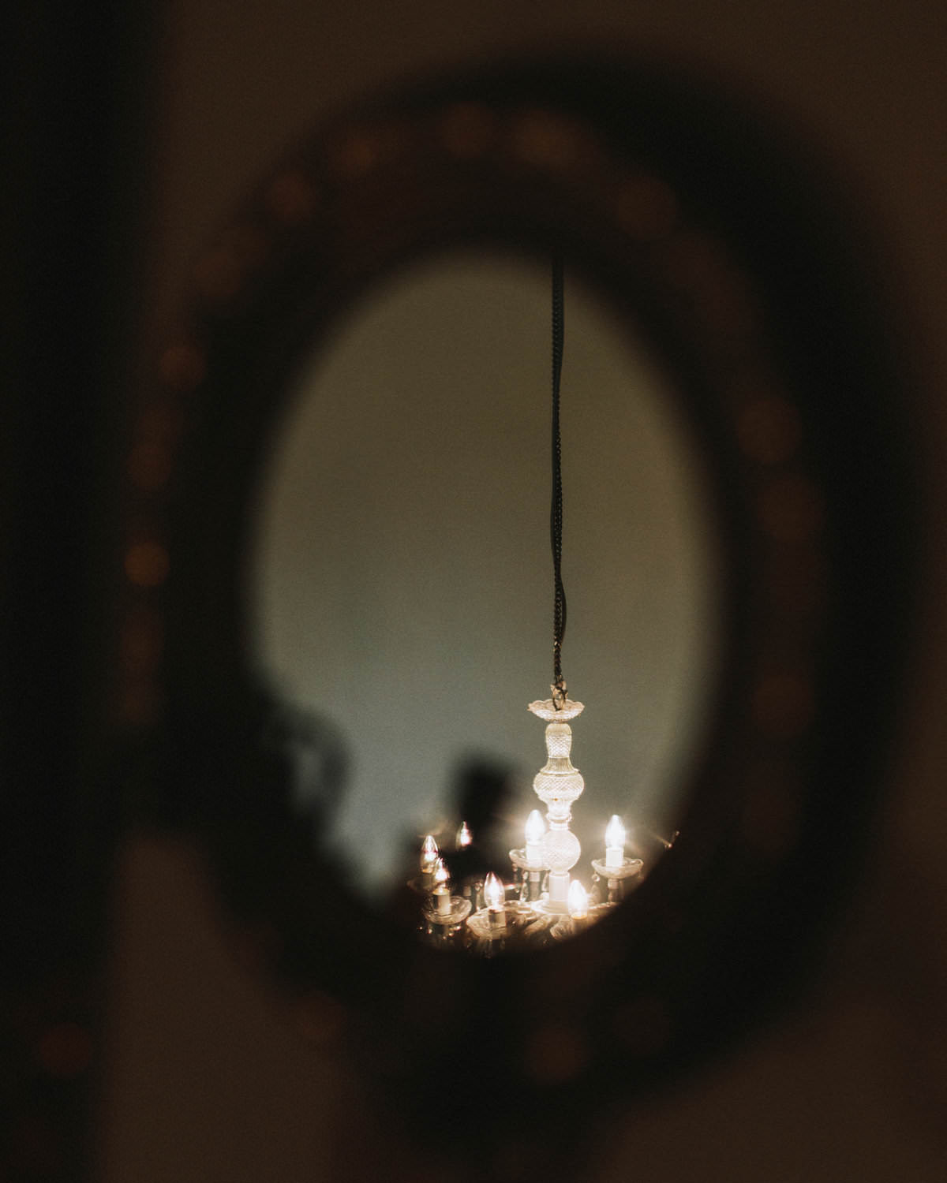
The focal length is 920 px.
Can you measure the ornate mirror frame seen at (780, 515) to pixel (247, 400)?
=> about 26.6 cm
Estimate the distance between the camera and the ornate mirror frame.
=> about 39.4 cm
Where along the depth axis is pixel (841, 463), counting from the camera?
=> about 39.9 cm
i need the depth for pixel (495, 18)
=> about 46.6 cm
Please give distance of pixel (190, 565) from pixel (841, 463).
=> about 32.0 cm
Where along the depth axis is pixel (190, 565), counting from the camera?
=> about 48.2 cm
Camera-to-pixel (247, 400) range?
=> about 47.1 cm
